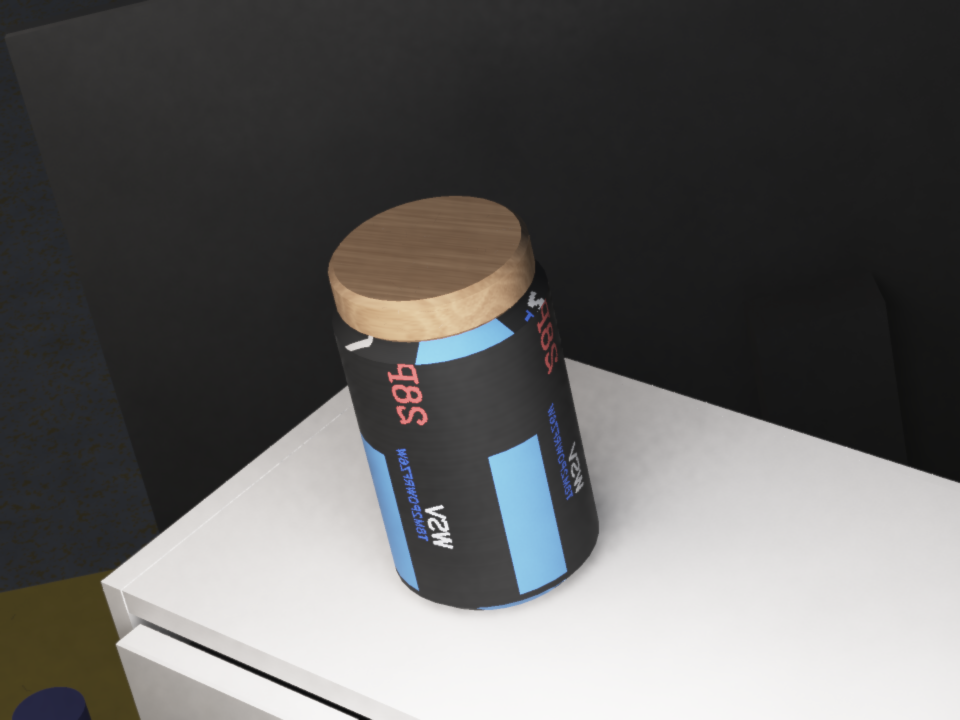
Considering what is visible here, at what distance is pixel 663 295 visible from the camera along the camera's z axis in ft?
4.128

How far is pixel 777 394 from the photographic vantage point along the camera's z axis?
126.1 centimetres

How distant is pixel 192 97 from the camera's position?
117.9 cm

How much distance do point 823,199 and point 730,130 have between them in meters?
0.054

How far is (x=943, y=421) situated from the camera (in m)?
1.313

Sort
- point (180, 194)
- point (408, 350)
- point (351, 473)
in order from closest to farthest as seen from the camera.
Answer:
1. point (408, 350)
2. point (351, 473)
3. point (180, 194)

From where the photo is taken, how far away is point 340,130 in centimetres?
119.6

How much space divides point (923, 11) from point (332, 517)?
0.344 m

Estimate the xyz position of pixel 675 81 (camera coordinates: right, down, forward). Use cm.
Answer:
(7.8, -11.1, 120.6)

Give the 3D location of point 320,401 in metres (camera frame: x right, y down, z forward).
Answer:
(-0.067, 0.017, 1.262)

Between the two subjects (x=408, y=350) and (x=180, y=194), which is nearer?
(x=408, y=350)

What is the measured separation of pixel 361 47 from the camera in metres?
1.178

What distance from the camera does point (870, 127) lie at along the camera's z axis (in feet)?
4.033

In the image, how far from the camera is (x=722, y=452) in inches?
40.16

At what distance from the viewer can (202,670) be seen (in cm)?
99.5

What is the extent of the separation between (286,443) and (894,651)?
255 mm

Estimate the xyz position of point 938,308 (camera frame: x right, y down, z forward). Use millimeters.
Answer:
(194, -22, 1281)

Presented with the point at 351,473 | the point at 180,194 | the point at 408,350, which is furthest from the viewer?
the point at 180,194

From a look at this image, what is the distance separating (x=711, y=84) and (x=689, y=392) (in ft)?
0.480

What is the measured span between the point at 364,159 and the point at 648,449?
9.10 inches

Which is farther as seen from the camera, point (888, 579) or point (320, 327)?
point (320, 327)

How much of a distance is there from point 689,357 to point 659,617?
334mm
